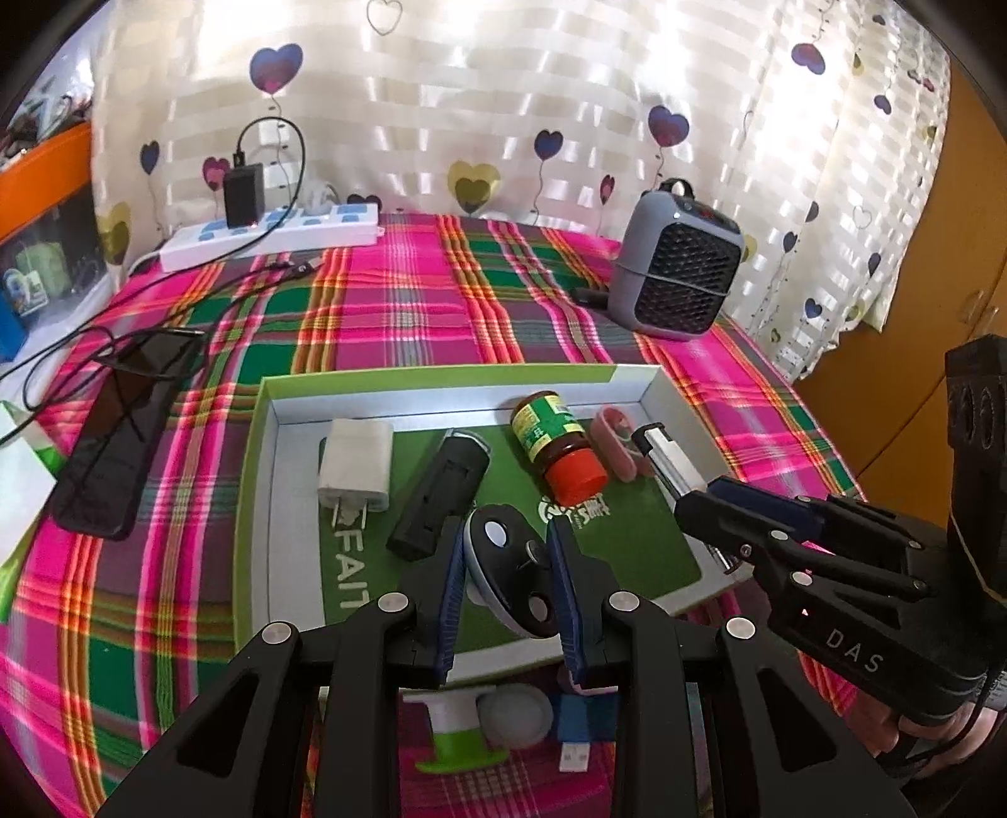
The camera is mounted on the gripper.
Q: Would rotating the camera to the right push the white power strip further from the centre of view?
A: Yes
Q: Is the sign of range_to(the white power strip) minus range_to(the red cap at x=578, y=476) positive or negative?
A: Positive
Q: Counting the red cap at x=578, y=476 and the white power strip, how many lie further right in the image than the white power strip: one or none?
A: One
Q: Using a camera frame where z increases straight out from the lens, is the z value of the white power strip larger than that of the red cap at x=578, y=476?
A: Yes
